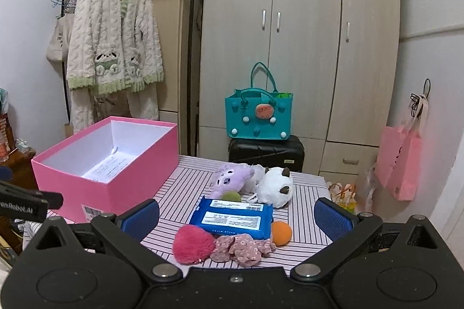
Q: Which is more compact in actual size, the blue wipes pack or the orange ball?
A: The orange ball.
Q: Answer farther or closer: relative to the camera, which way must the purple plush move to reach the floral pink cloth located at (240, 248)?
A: Closer.
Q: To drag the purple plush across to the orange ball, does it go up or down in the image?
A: Down.
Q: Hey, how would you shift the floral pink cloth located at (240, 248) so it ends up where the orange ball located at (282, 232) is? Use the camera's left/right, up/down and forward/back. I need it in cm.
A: 6.6 centimetres right / 0.3 centimetres up / 5.1 centimetres forward.
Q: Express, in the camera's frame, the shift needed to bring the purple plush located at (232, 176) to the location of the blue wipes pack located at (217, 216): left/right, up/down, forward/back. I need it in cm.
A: 2.2 centimetres left / 5.2 centimetres down / 10.1 centimetres back.
